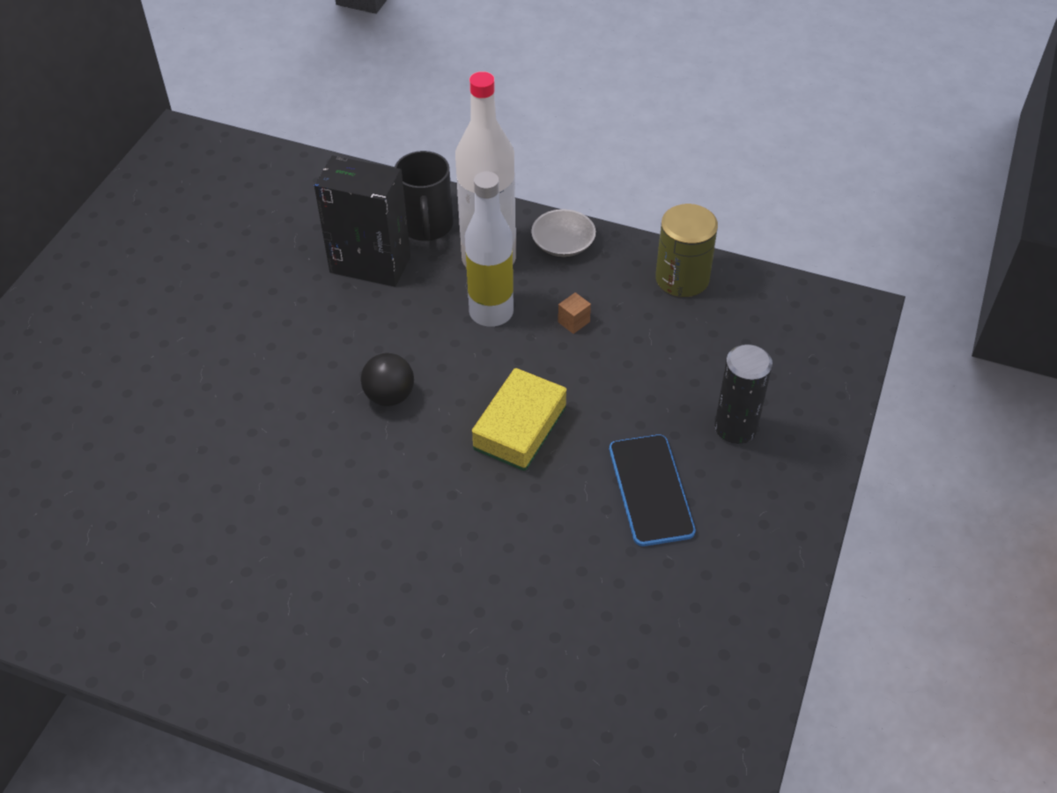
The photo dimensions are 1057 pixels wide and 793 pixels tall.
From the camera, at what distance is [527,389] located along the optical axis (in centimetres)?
155.1

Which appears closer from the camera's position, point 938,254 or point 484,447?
point 484,447

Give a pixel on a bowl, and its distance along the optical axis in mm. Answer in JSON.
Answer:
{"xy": [563, 233], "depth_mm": 1776}

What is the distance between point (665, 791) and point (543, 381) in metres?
0.523

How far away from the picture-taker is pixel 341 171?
63.94 inches

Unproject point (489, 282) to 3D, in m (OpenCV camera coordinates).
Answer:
(-0.050, -0.146, 1.604)

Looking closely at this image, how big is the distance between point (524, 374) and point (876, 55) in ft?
7.029

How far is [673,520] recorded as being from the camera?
57.76 inches

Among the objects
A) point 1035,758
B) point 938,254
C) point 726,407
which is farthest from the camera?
point 938,254

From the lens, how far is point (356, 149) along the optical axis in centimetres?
306.4

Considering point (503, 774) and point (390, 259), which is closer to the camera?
point (503, 774)

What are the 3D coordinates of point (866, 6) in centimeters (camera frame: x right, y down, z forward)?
(92.7, -107.0, 343.3)

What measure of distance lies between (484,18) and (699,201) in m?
0.897

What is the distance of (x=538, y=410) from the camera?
153.1 centimetres

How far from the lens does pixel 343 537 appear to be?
4.799 feet

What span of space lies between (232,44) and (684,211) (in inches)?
81.74

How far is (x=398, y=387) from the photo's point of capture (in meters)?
1.543

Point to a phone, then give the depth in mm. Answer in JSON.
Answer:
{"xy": [651, 490], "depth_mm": 1494}

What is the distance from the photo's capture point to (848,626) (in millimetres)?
2243
